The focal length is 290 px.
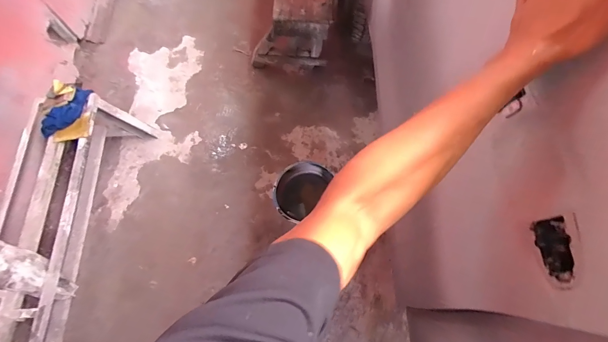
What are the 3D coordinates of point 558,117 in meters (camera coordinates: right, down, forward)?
(0.254, -0.053, 0.294)

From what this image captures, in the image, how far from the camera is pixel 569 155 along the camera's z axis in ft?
0.92

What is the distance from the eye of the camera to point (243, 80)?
1653mm

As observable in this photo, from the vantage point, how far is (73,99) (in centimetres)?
124.5

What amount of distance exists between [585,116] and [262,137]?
4.977ft

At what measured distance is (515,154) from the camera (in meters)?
0.34

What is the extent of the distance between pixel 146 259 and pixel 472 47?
181.9 centimetres

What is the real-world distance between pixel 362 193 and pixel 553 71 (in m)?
0.24

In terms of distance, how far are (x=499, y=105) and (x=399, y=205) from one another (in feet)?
0.44

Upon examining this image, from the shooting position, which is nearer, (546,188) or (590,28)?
(590,28)

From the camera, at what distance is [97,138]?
143.9 cm

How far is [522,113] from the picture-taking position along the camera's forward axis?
330mm

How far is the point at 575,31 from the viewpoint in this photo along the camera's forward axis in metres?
0.25

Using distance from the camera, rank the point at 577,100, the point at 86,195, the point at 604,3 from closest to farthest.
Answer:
the point at 604,3 → the point at 577,100 → the point at 86,195

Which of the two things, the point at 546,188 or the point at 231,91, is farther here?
the point at 231,91

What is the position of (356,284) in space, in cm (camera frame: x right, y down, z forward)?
(23.5, 50.6, 130.9)

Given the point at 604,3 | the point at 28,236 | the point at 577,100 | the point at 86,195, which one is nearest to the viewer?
the point at 604,3

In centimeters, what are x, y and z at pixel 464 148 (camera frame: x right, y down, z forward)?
(15.8, -2.2, 28.9)

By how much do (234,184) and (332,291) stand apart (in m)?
1.41

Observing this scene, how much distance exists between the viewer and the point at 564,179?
28.2cm

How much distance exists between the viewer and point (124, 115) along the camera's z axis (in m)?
1.43

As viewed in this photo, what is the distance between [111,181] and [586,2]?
1.87 m

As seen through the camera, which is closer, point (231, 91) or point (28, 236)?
point (28, 236)
